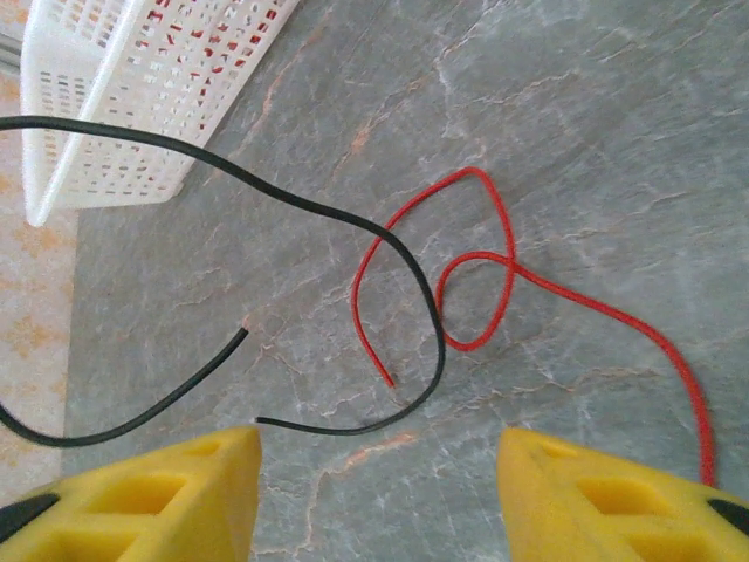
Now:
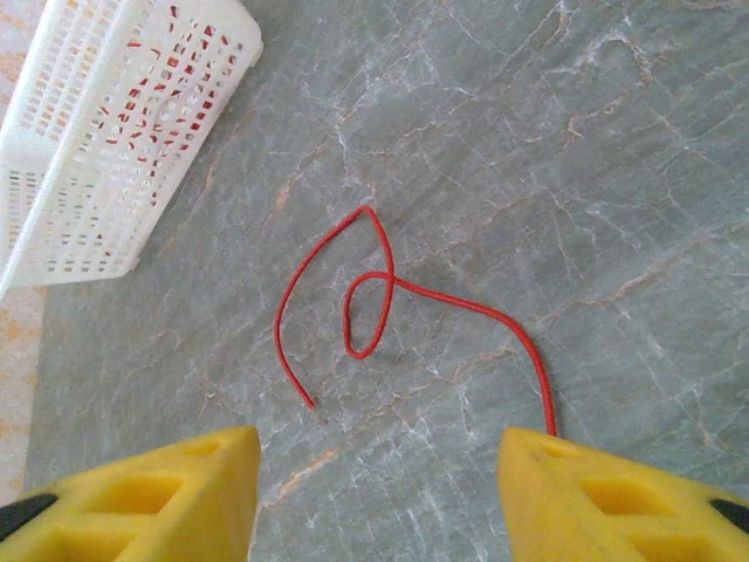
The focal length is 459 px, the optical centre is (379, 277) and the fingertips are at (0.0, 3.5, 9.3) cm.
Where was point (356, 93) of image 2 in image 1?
[467, 19]
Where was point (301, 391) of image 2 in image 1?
[377, 364]
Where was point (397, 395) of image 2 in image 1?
[497, 391]
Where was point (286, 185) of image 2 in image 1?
[366, 124]
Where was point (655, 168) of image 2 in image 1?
out of view
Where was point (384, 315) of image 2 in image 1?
[499, 311]
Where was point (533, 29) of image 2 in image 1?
out of view
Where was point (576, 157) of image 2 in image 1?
out of view
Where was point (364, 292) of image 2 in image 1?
[463, 268]
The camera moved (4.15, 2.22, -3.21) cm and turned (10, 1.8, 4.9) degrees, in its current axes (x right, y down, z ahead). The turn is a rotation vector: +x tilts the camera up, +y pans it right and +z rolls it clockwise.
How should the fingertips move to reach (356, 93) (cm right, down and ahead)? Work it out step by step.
Match in image 1: (467, 19)
Lens distortion: small
Without the rotation = (467, 19) rotated by (-10, -1.8, -4.9) degrees = (429, 111)
Disparity in x = 429 - 356 = 73 px
Pixels from centre = 429 - 379 = 50 px
Depth = (focal length · move right - pixels from centre · move ahead) / disparity = (459 · 4.15 - 50 · (-3.21)) / 73 = (1904.85 - (-160.5)) / 73 = 2065.35 / 73 = 28.3 cm
Right of the camera = (x - centre x) · depth / focal length = (356 - 379) · 28.3 / 459 = -1.4 cm
Down from the camera = (y - centre y) · depth / focal length = (93 - 277) · 28.3 / 459 = -11.3 cm
Offset = (right, down, depth) - fingertips = (-1.4, -11.3, 28.3) - (0.0, 3.5, 9.3) = (-1.4, -14.8, 19.0) cm
Between the fingers? no
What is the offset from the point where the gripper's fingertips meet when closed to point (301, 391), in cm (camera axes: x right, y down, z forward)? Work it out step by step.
Match in image 1: (377, 364)
Lens distortion: small
Without the rotation = (377, 364) rotated by (-10, -1.8, -4.9) degrees = (373, 451)
Disparity in x = 373 - 301 = 72 px
Pixels from centre = 373 - 379 = -6 px
Depth = (focal length · move right - pixels from centre · move ahead) / disparity = (459 · 4.15 - (-6) · (-3.21)) / 72 = (1904.85 - 19.26) / 72 = 1885.59 / 72 = 26.2 cm
Right of the camera = (x - centre x) · depth / focal length = (301 - 379) · 26.2 / 459 = -4.5 cm
Down from the camera = (y - centre y) · depth / focal length = (391 - 277) · 26.2 / 459 = 6.5 cm
Offset = (right, down, depth) - fingertips = (-4.5, 6.5, 26.2) - (0.0, 3.5, 9.3) = (-4.5, 3.0, 16.9) cm
Between the fingers? no
